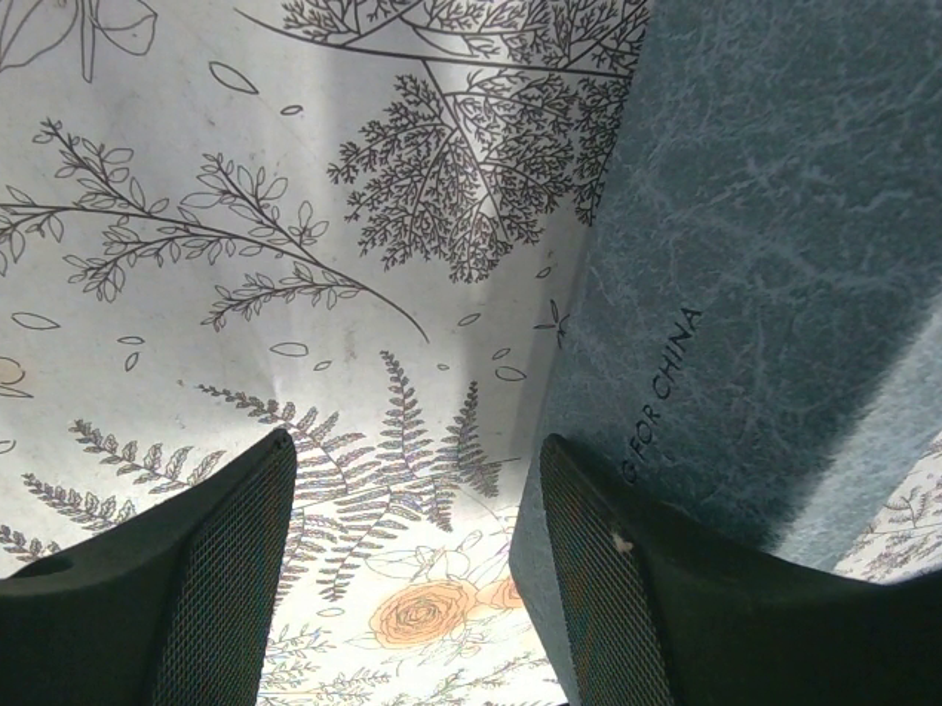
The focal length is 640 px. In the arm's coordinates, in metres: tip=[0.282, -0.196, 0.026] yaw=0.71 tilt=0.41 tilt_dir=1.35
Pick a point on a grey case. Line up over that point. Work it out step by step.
Grey case: pixel (806, 223)
Going straight down, the gripper lands at: (395, 391)
Error right in the picture: about 0.039 m
Error up in the picture: about 0.070 m
Picture right, in the arm's axes = (cos(yaw), sin(yaw)) = (cos(0.71), sin(0.71)) = (0.758, 0.652)
Picture up, in the arm's axes = (-sin(yaw), cos(yaw)) = (-0.652, 0.758)
Move = error right * picture right + error up * picture up = 0.039 * (0.758, 0.652) + 0.070 * (-0.652, 0.758) = (-0.016, 0.078) m
New position = tip + move = (0.282, -0.196) + (-0.016, 0.078) = (0.266, -0.118) m
Distance to move = sqrt((-0.016)^2 + 0.078^2) = 0.080 m
Lined up before moving (within 0.02 m)? 0.080 >= 0.02, so no
